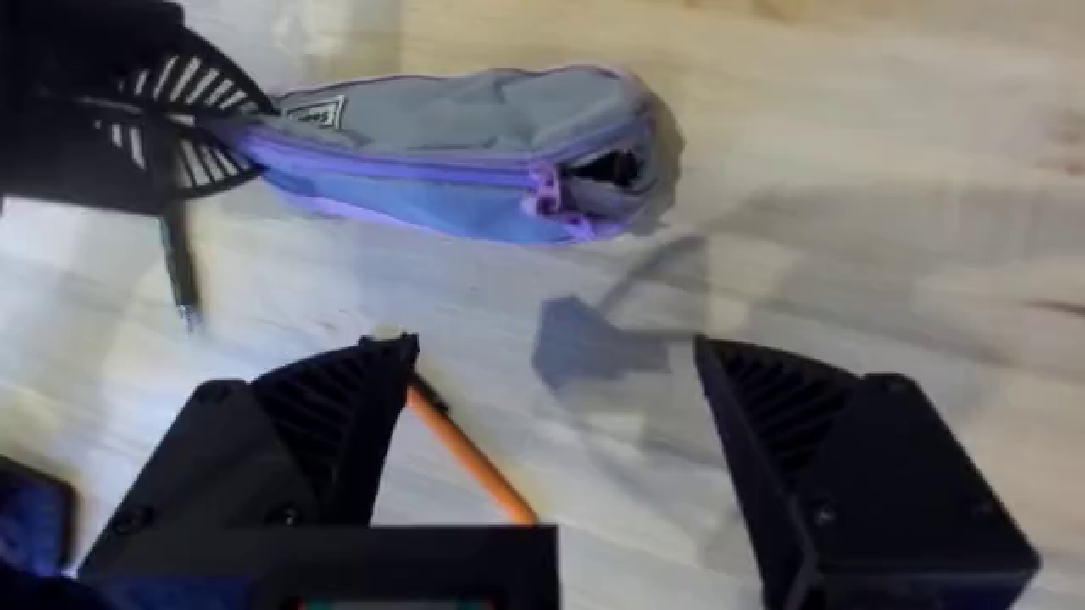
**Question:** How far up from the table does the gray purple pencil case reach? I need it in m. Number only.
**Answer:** 0.094

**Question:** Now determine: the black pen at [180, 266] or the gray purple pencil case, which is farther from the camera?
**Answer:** black pen

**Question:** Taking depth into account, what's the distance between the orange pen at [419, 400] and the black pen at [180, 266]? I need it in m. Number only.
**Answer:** 0.181

